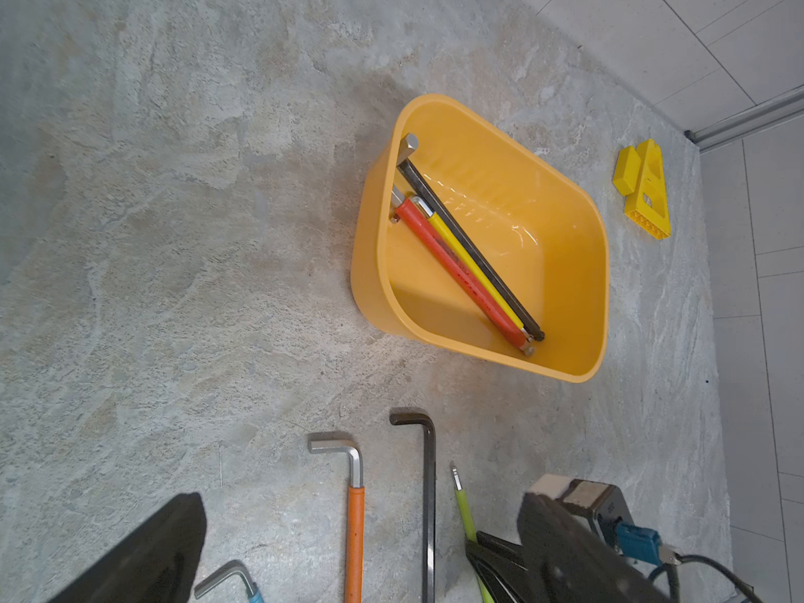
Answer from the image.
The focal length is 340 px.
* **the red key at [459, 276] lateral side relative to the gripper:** right
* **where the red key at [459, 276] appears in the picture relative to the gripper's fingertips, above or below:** above
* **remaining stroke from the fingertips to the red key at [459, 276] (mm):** 218
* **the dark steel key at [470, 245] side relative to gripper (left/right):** right
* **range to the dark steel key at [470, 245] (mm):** 311
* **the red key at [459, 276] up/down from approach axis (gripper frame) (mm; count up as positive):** -21
